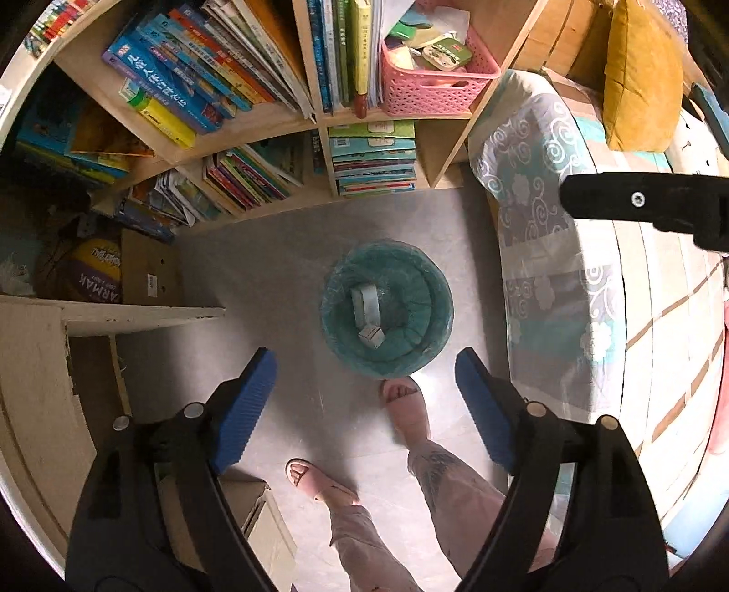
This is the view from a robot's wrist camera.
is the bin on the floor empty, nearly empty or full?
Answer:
nearly empty
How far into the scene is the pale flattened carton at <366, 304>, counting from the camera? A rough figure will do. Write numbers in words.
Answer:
six hundred forty-seven millimetres
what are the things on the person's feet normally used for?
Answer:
they're worn to protect your feet while walking around.
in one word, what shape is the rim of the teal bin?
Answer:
round
